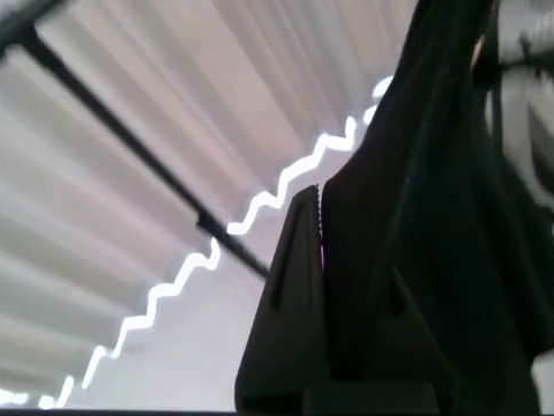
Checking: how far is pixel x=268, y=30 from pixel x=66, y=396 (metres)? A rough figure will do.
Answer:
1.62 metres.
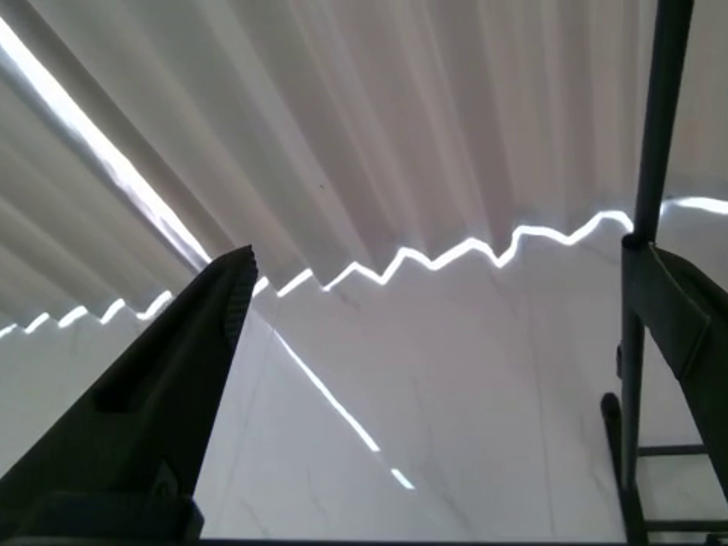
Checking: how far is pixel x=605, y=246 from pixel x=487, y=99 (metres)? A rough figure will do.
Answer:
0.53 metres.
